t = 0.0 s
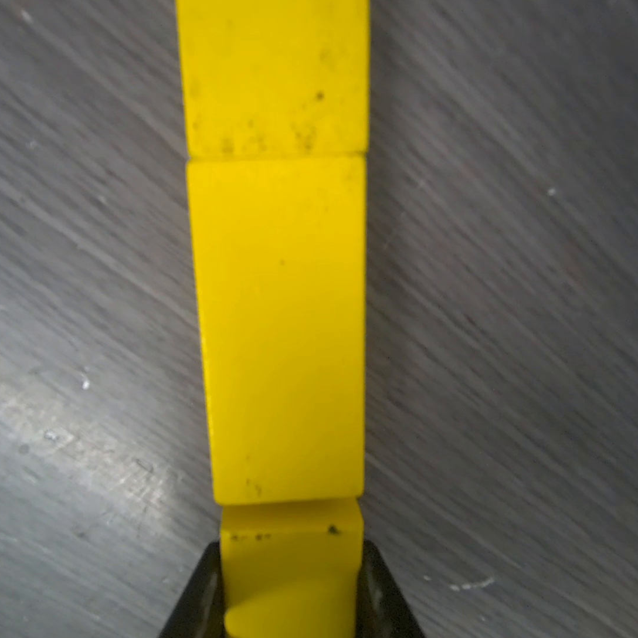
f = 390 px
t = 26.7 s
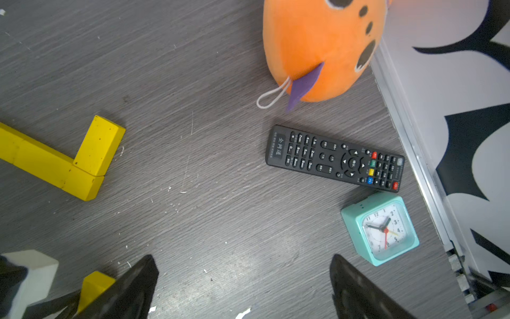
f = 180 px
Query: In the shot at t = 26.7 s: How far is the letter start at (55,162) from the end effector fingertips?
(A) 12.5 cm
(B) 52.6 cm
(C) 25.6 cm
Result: (C) 25.6 cm
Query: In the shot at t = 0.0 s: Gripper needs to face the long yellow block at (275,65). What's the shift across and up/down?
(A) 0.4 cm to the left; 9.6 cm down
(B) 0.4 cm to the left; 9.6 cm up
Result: (B) 0.4 cm to the left; 9.6 cm up
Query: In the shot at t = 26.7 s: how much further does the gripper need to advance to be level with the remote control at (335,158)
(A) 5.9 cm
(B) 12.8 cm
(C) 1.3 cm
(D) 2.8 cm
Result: (B) 12.8 cm
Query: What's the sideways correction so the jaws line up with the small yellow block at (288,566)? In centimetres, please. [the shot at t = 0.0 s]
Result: 0.3 cm to the left
